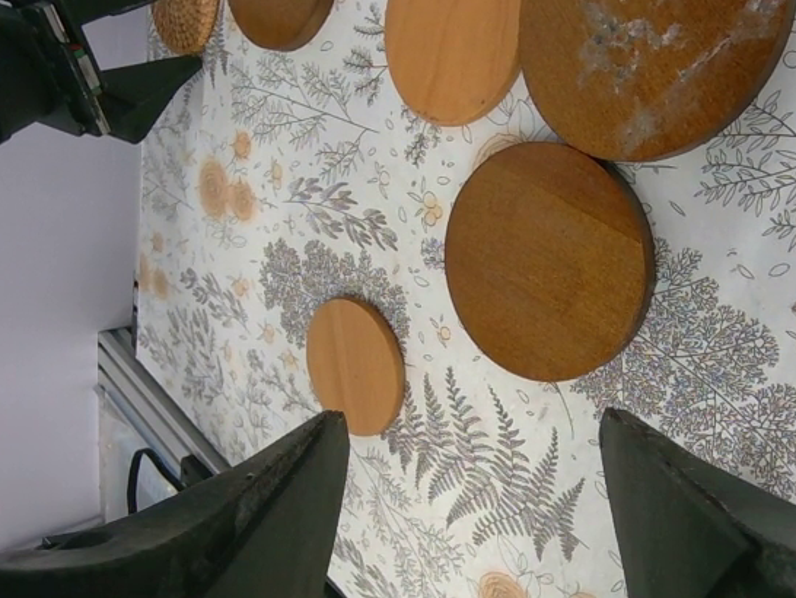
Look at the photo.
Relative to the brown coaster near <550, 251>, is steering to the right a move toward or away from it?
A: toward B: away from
A
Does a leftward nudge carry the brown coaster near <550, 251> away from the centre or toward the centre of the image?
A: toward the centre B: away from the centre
A
